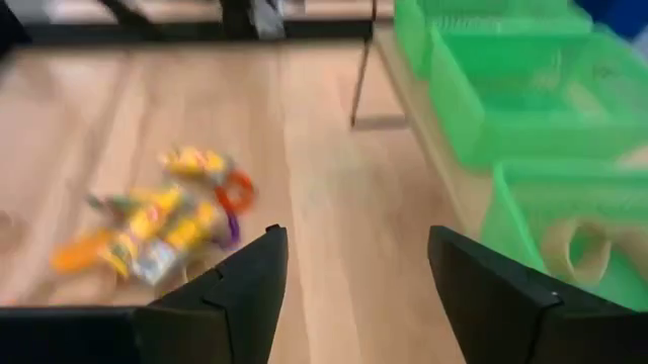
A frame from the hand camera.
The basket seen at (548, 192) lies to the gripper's right.
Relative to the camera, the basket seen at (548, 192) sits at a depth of 7.4in.
